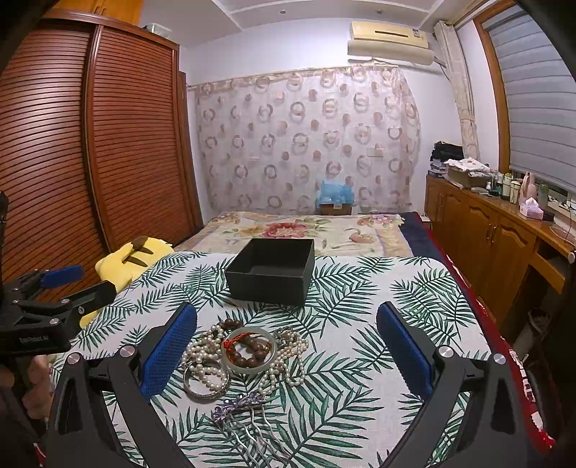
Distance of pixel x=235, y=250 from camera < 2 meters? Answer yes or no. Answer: Yes.
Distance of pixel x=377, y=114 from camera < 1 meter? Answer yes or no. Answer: No.
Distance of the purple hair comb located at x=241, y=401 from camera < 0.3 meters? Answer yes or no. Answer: Yes.
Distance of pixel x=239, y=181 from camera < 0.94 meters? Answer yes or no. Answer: No.
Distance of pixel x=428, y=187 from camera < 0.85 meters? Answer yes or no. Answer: No.
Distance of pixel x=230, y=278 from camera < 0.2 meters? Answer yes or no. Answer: No.
